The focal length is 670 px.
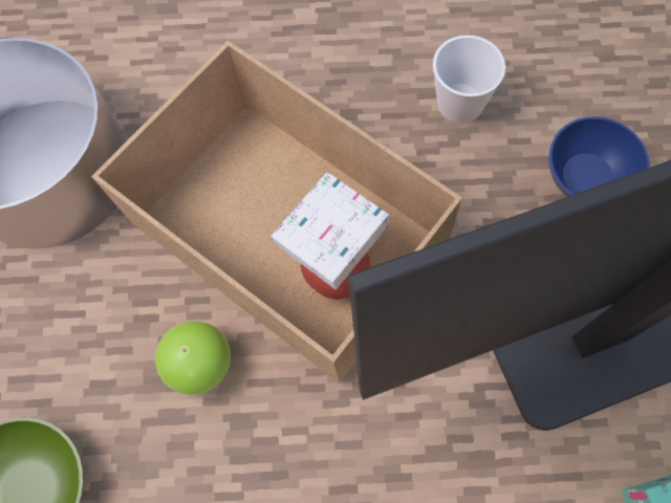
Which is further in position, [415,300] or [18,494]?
[18,494]

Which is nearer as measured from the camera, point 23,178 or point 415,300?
point 415,300

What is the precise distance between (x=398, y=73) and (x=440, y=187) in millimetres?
246

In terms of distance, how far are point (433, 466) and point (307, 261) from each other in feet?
0.801

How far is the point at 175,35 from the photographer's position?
86.7 centimetres

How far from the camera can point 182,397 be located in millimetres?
709

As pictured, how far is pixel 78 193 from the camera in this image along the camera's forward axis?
2.327 ft

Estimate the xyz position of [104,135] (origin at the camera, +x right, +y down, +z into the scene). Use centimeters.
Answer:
(-24.1, -12.1, 71.7)

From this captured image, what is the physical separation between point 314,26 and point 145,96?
0.229 meters

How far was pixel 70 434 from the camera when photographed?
2.304ft

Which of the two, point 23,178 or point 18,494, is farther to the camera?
point 23,178

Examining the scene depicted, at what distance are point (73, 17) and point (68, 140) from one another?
7.23 inches

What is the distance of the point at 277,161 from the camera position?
2.608 ft

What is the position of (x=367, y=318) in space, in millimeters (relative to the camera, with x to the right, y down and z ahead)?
(15, 31, 313)

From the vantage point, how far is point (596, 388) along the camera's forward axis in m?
0.680

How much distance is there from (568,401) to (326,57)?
500 mm

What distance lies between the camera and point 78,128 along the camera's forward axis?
32.34 inches

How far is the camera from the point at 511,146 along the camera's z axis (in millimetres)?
791

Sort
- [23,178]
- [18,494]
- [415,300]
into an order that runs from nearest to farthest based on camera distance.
[415,300] < [18,494] < [23,178]

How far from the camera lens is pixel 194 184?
79.0cm

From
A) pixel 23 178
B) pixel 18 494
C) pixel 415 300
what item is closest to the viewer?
pixel 415 300

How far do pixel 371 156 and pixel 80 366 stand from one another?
37.9cm

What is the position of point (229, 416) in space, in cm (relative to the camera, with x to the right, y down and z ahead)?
(-10.9, 17.0, 70.0)
